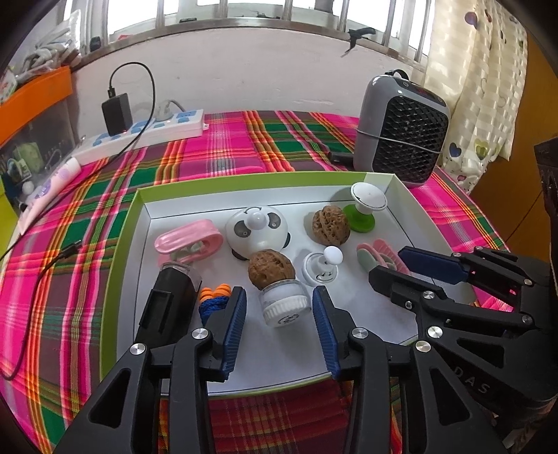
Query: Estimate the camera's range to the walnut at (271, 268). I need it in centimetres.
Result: 12.4 cm
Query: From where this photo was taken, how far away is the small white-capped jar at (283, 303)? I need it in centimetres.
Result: 10.8 cm
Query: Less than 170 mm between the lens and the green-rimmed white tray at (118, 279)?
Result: yes
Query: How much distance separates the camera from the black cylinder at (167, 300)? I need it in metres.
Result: 0.101 m
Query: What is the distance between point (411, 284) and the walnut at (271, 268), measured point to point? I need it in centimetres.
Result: 8.4 cm
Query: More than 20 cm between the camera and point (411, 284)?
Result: no
